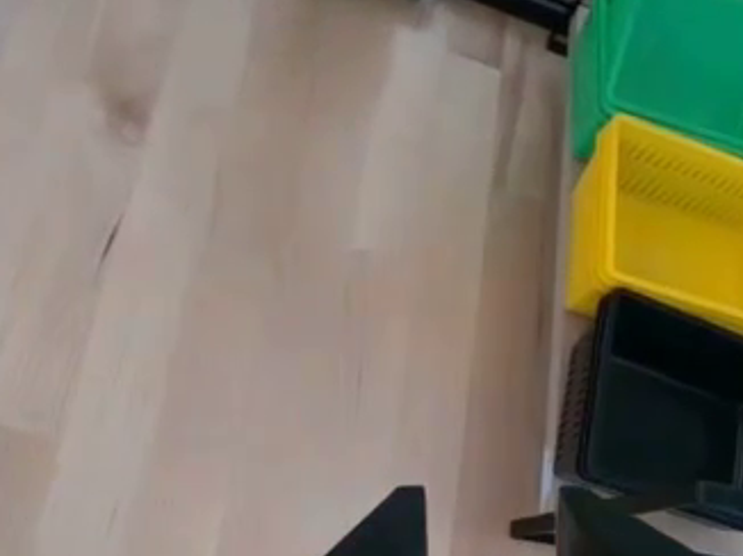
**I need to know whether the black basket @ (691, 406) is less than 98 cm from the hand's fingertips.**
Yep.

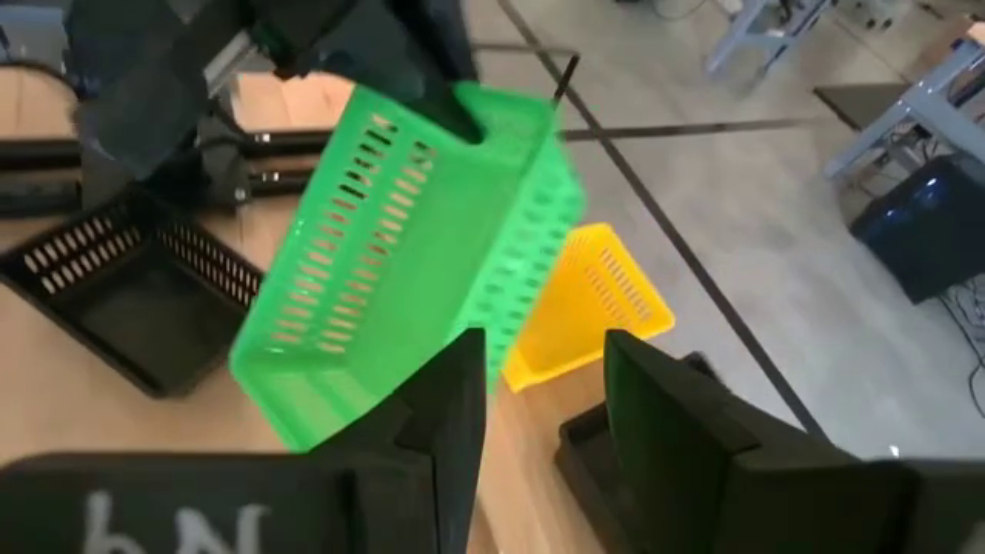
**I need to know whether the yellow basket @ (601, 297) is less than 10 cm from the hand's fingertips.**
Nope.

